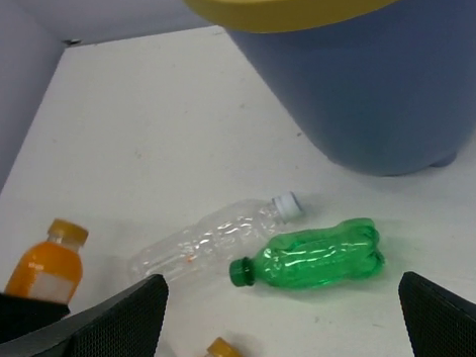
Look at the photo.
Operator: Does a rightward nudge carry the green bottle at column 311, row 258 away from the centre or toward the centre of the image?
a) away from the centre b) toward the centre
Robot: a)
Operator: Would it be wrong to say the green bottle at column 311, row 258 is in the left half of the picture?
a) no b) yes
Robot: b)
